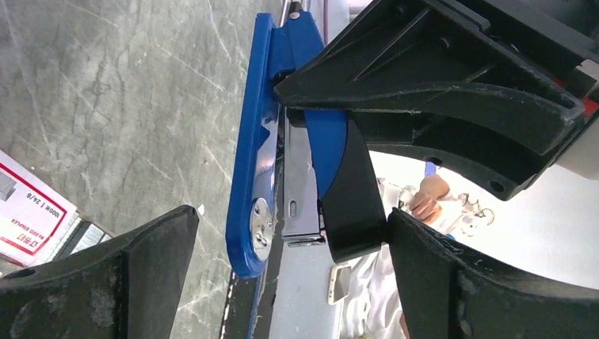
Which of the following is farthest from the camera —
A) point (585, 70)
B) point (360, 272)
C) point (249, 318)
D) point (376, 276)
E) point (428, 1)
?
point (376, 276)

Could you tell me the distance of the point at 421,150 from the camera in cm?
17.8

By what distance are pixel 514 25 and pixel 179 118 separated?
9.35 inches

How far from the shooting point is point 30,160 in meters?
0.182

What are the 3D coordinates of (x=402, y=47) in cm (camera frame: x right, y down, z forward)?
(4.8, -5.7, 15.9)

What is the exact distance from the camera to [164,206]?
0.898ft

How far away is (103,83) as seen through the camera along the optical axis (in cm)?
21.8

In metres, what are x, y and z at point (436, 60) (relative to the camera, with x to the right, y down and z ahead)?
(0.062, -0.049, 0.154)

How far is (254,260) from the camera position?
144 mm

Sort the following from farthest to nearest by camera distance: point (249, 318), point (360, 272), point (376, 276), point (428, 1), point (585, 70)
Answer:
point (376, 276) > point (360, 272) > point (249, 318) > point (428, 1) > point (585, 70)

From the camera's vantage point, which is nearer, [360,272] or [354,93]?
[354,93]

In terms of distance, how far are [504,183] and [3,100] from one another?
249 mm

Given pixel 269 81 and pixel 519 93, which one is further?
pixel 269 81

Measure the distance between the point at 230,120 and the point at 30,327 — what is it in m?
0.302

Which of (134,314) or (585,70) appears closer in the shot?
(134,314)

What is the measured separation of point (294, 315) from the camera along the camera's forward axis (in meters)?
0.543

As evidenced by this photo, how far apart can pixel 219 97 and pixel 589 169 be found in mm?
283

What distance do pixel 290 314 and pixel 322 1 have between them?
499 mm

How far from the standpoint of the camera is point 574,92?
0.127m

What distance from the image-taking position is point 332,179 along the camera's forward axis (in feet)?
0.467

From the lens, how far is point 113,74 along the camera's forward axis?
224mm

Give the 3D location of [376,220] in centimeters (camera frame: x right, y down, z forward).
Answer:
(3.0, 2.0, 13.4)

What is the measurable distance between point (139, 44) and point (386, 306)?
3.474ft
